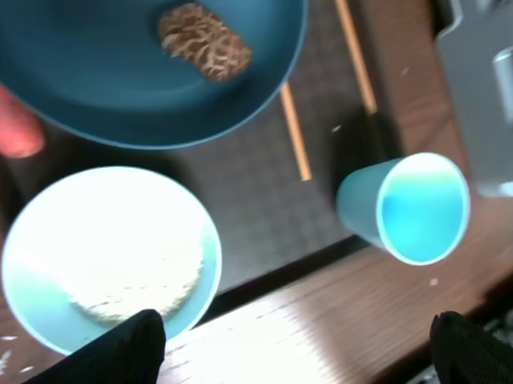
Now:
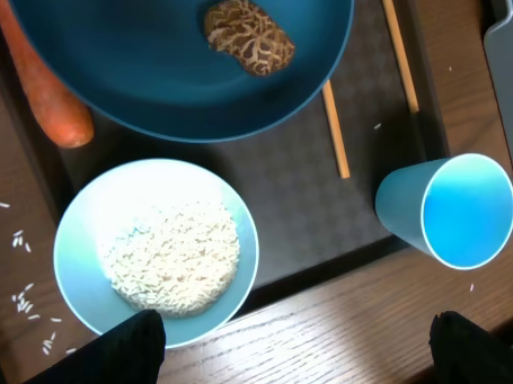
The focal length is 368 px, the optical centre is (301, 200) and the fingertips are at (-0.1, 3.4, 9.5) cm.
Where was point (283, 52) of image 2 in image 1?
[239, 57]
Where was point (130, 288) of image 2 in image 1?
[88, 301]
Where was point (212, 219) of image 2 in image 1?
[173, 226]
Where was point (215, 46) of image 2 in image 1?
[170, 52]
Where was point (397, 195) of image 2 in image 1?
[355, 196]
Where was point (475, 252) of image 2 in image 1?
[431, 248]
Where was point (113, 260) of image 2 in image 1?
[68, 273]
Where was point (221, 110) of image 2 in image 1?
[178, 116]
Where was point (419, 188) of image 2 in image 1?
[375, 189]
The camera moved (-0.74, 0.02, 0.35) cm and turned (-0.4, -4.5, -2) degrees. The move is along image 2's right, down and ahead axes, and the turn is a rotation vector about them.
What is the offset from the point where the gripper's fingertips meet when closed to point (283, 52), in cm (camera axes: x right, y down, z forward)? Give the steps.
Same point in image 1: (239, 57)
Lens distortion: small
Without the rotation = (239, 57) rotated by (0.4, 4.5, 2) degrees = (273, 54)
Parallax in x = 273 - 283 = -10 px
Pixels from centre = 273 - 301 = -28 px
Depth = (focal length * move right - pixels from centre * move ahead) / parallax = (368 * (-0.74) - (-28) * 0.35) / (-10) = (-272.32 - (-9.8)) / (-10) = -262.52 / (-10) = 26.3 cm
Right of the camera = (x - centre x) * depth / focal length = (283 - 301) * 26.3 / 368 = -1.3 cm
Down from the camera = (y - centre y) * depth / focal length = (52 - 200) * 26.3 / 368 = -10.6 cm
From the fingertips = (right, down, depth) - fingertips = (-1.3, -10.6, 26.3) - (-0.1, 3.4, 9.5) = (-1.2, -14.0, 16.8) cm
Between the fingers? no
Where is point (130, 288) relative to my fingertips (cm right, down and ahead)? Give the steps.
Same point in image 1: (88, 301)
Lens distortion: small
Without the rotation = (88, 301) rotated by (0.4, 4.5, 2) degrees = (122, 287)
Parallax in x = 122 - 130 = -8 px, too small to triangulate
Estimated depth: about 25.1 cm
Right of the camera: about -11.8 cm
Down from the camera: about 6.1 cm
From the fingertips = (right, down, depth) - fingertips = (-11.8, 6.1, 25.1) - (-0.1, 3.4, 9.5) = (-11.7, 2.7, 15.6) cm
Between the fingers? no
